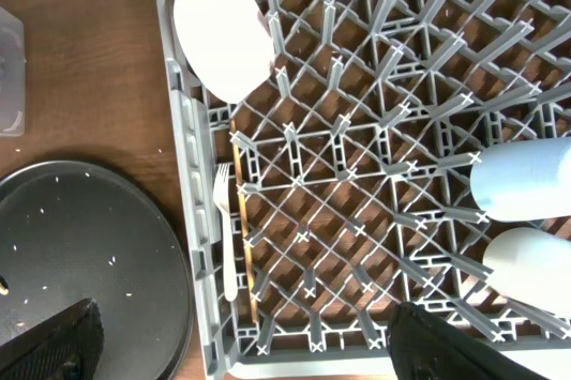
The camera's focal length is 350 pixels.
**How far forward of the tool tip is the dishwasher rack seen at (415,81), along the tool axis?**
33.0 centimetres

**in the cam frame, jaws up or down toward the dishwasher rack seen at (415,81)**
up

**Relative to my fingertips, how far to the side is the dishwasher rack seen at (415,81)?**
18.5 centimetres right

